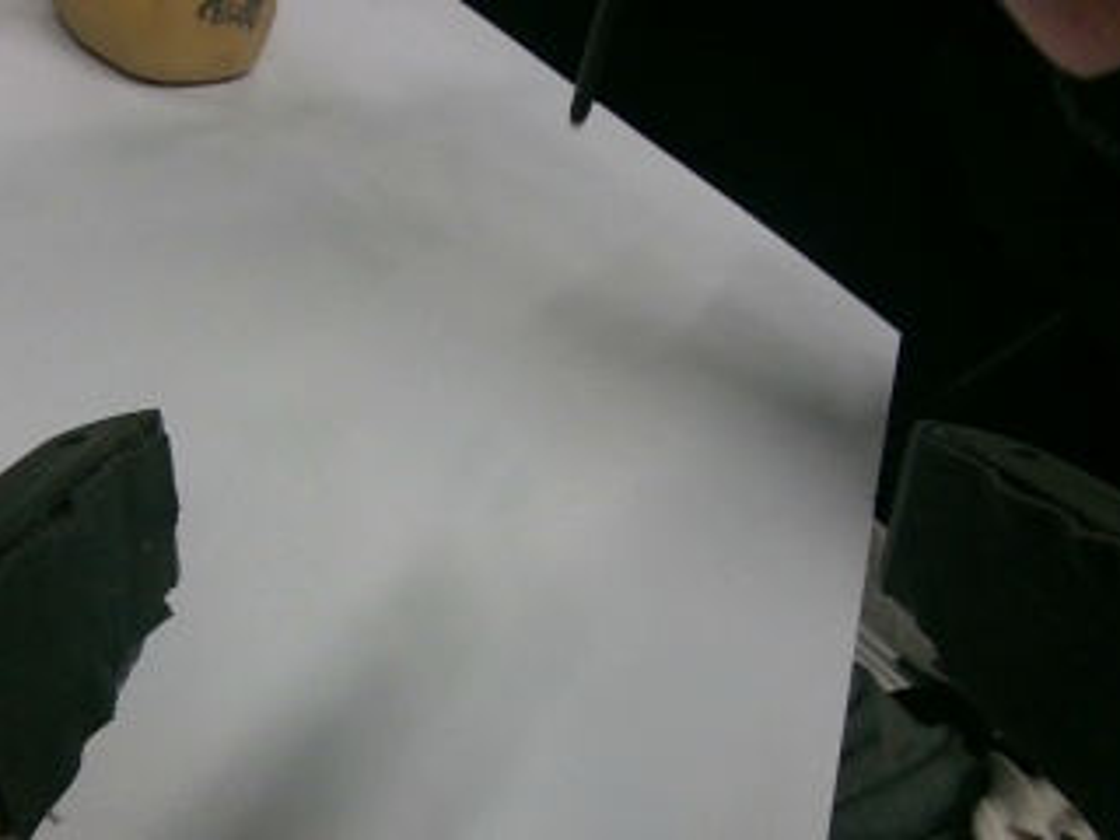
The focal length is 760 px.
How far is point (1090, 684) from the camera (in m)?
0.07
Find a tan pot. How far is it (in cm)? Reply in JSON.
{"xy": [176, 43], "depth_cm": 27.8}
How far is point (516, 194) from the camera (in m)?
0.37
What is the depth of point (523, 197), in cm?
36.8
